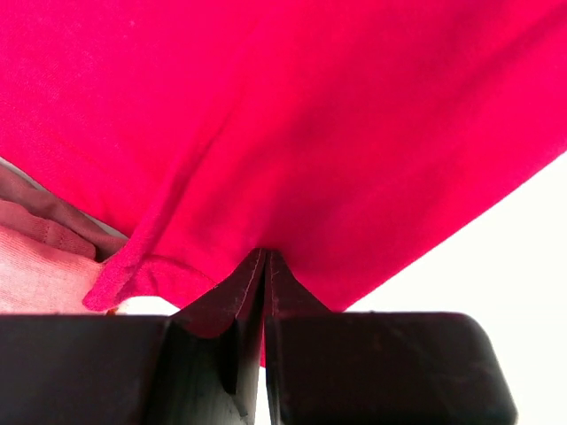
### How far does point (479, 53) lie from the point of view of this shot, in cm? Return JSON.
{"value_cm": 10.2}

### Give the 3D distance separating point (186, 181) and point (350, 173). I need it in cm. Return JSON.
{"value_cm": 6.0}

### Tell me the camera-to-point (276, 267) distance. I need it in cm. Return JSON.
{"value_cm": 11.8}

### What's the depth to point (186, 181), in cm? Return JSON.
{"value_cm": 13.0}

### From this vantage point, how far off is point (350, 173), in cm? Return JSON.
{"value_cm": 12.3}

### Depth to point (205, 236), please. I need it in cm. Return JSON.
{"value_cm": 14.0}

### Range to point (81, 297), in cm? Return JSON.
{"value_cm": 13.3}

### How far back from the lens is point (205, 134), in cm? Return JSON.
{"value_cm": 12.1}

